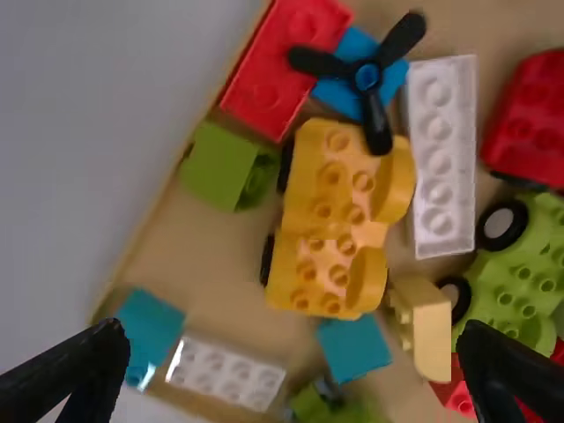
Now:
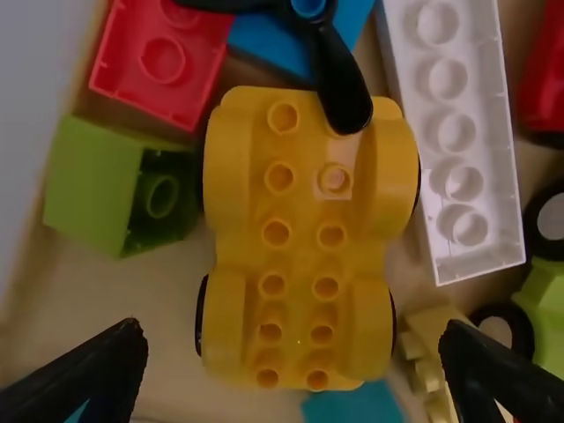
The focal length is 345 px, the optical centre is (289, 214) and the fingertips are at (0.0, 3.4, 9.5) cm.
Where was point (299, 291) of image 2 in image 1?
[331, 250]
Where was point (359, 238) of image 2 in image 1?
[373, 221]
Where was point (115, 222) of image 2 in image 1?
[231, 191]
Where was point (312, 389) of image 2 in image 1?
[330, 314]
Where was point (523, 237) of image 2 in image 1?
[474, 234]
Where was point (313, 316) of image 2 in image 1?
[337, 267]
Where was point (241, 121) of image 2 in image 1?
[316, 143]
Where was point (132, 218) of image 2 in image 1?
[242, 191]
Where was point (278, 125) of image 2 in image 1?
[336, 145]
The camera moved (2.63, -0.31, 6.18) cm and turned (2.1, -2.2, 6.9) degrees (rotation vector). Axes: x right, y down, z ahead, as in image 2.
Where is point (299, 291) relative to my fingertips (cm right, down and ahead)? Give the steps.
In image 1: (331, 250)
Lens distortion: small
Corrected for the turn = (331, 250) rotated by (-2.1, 2.2, -6.9) degrees = (350, 257)
Disparity in x = 350 − 299 = 51 px
Pixels from centre = 350 − 289 = 61 px
Depth = (focal length × move right − pixels from centre × move ahead) ÷ disparity = (345 × 2.63 − 61 × 6.18) ÷ 51 = (907.35 − 376.98) ÷ 51 = 530.37 ÷ 51 = 10.4 cm
Right of the camera = (x − centre x) × depth ÷ focal length = (299 − 289) × 10.4 ÷ 345 = 0.3 cm
Down from the camera = (y − centre y) × depth ÷ focal length = (291 − 214) × 10.4 ÷ 345 = 2.3 cm
From the fingertips = (right, down, depth) − fingertips = (0.3, 2.3, 10.4) − (0.0, 3.4, 9.5) = (0.3, -1.1, 0.9) cm
Would the fingertips close on that exact spot? maybe
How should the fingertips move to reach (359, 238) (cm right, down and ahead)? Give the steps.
In image 1: (373, 221)
Lens distortion: small
Corrected for the turn = (373, 221) rotated by (-2.1, 2.2, -6.9) degrees = (388, 223)
Disparity in x = 388 − 359 = 29 px
Pixels from centre = 388 − 289 = 99 px
Depth = (focal length × move right − pixels from centre × move ahead) ÷ disparity = (345 × 2.63 − 99 × 6.18) ÷ 29 = (907.35 − 611.82) ÷ 29 = 295.53 ÷ 29 = 10.2 cm
Right of the camera = (x − centre x) × depth ÷ focal length = (359 − 289) × 10.2 ÷ 345 = 2.1 cm
Down from the camera = (y − centre y) × depth ÷ focal length = (238 − 214) × 10.2 ÷ 345 = 0.7 cm
From the fingertips = (right, down, depth) − fingertips = (2.1, 0.7, 10.2) − (0.0, 3.4, 9.5) = (2.1, -2.7, 0.7) cm
Would the fingertips close on that exact spot? no
